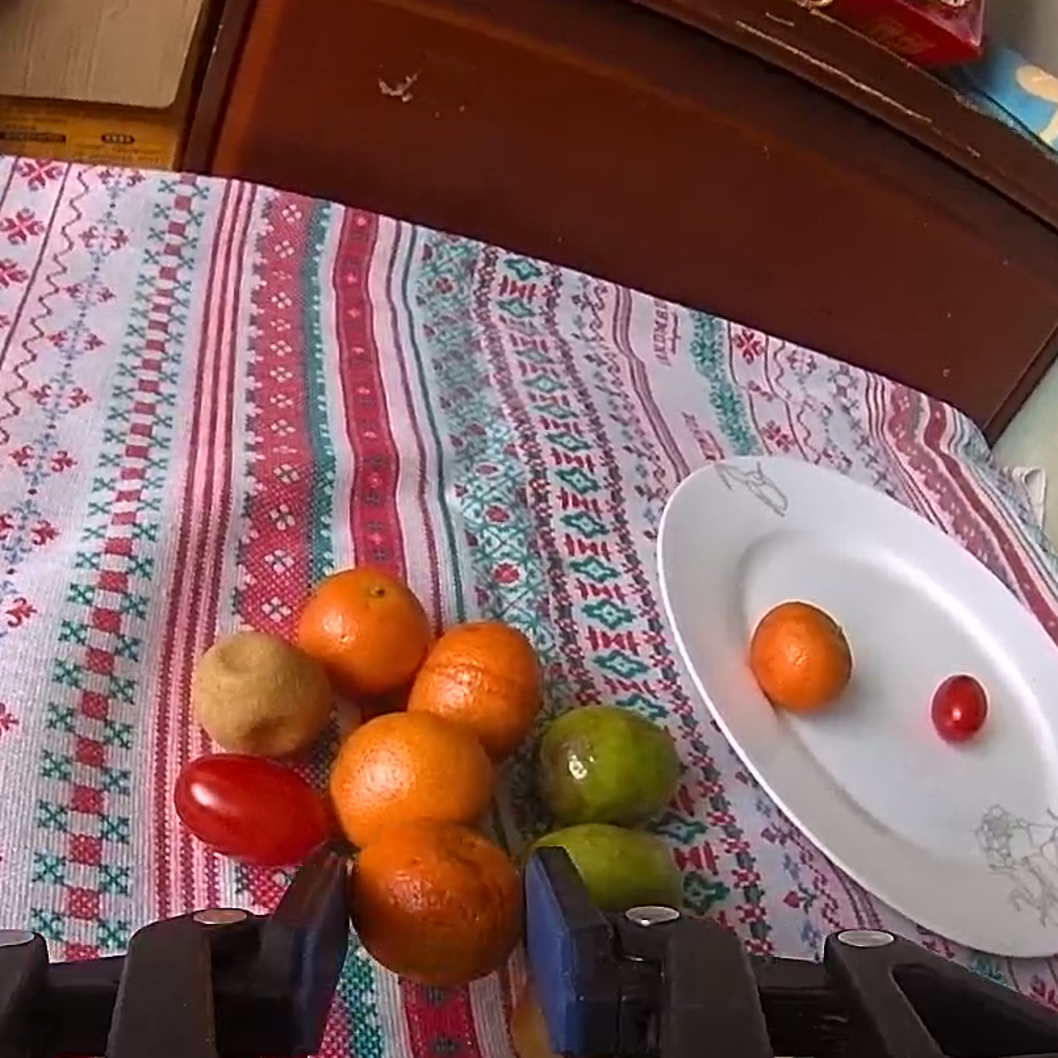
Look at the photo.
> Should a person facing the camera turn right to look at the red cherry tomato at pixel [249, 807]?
Yes.
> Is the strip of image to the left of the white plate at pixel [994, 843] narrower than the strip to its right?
No.
